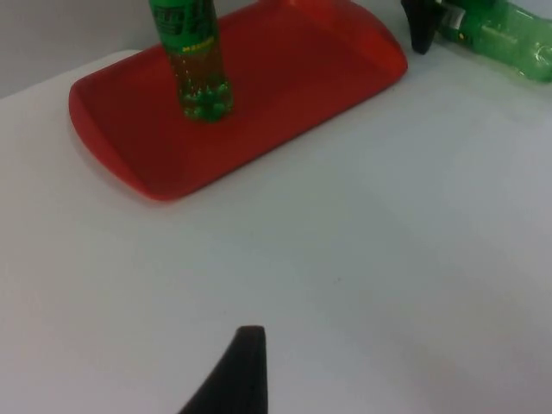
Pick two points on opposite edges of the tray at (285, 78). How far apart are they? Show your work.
True size ~ 38.1 cm
Edge pixels: (93, 155), (383, 24)
Size in pixels = sqrt((383 - 93)**2 + (155 - 24)**2) = 318 px
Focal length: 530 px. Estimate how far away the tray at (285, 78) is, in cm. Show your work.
Distance = focal length * true size / size in pixels = 530 * 38.1 / 318 = 63.5 cm
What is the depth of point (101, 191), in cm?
56.1
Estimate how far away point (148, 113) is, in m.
0.631
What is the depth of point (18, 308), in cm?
47.5
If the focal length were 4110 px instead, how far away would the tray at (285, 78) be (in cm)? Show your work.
Distance = focal length * true size / size in pixels = 4110 * 38.1 / 318 = 492.4 cm
